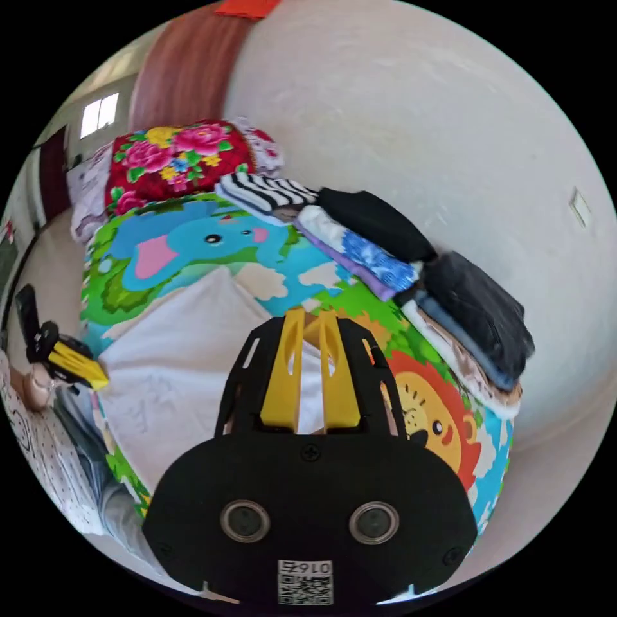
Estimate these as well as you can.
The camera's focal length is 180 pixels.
Input: Looking at this photo, what's the depth of the spot at pixel (312, 393)?
Output: Approx. 25.4 centimetres
Input: How far does the camera sit from the spot at pixel (239, 443)?
Output: Approx. 4.5 centimetres
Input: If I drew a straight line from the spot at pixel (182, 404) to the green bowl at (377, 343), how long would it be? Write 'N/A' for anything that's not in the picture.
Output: N/A
Input: Locate a can with one point. Write 'N/A' for anything that's not in the picture.
Output: N/A
